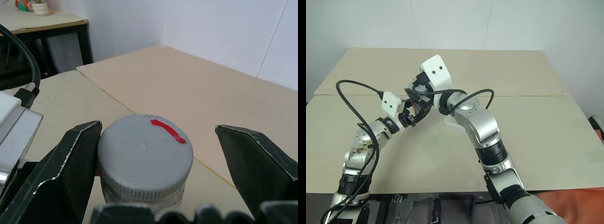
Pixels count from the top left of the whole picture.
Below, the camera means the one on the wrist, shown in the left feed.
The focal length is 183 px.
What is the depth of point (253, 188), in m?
0.07
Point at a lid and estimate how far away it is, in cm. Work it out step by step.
Location: (145, 151)
Opposite edges: (97, 152), (190, 172)
Size in the image = sqrt((190 - 97)^2 + (172 - 152)^2) = 95 px
Physical size: about 4.1 cm
Distance from the camera = focal length * physical size / size in the image = 183 * 4.1 / 95 = 7.9 cm
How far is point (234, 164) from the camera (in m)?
0.08
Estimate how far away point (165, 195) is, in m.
0.07
